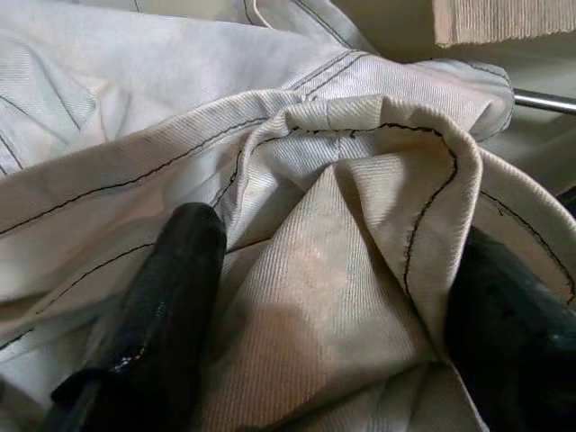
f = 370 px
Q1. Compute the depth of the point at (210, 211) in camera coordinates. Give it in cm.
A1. Roughly 8.8 cm from the viewpoint.

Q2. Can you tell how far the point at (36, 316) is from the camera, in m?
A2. 0.088 m from the camera.

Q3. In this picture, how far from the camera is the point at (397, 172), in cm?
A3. Around 8.4 cm.

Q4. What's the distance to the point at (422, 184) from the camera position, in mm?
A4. The point at (422, 184) sits about 79 mm away.

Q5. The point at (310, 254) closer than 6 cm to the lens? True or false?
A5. False.

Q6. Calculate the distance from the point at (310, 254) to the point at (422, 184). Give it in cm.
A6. approx 2.9 cm

